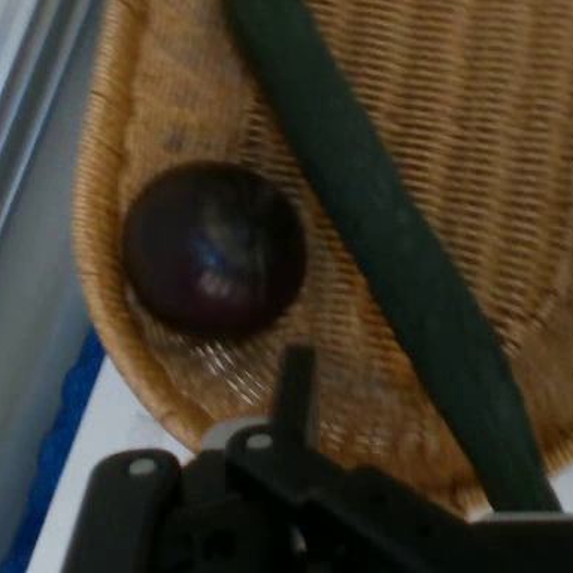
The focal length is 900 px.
Of the dark purple onion and the oval woven wicker basket, which one is farther from the camera? Answer in a sentence.

Seen from the camera, of the oval woven wicker basket and the dark purple onion the further one is the oval woven wicker basket.

How much jaw opening does the dark purple onion require? Answer in a sentence.

The physical width of the dark purple onion comes out to 77mm.

Please tell me the depth of the long dark green cucumber as seen from the camera. Answer in a sentence.

Relative to the camera, the long dark green cucumber sits at a depth of 348mm.

